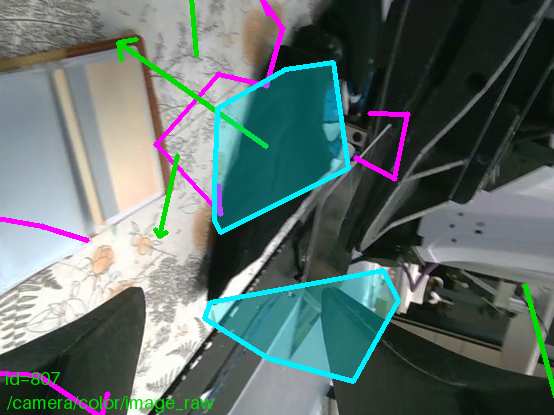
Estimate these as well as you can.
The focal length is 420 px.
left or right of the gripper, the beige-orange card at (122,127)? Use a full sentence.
To bring the tool in line with the beige-orange card at (122,127), nudge it left.
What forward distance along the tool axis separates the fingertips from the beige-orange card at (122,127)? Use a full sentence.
The approach depth from the fingertips to the beige-orange card at (122,127) is about 12cm.
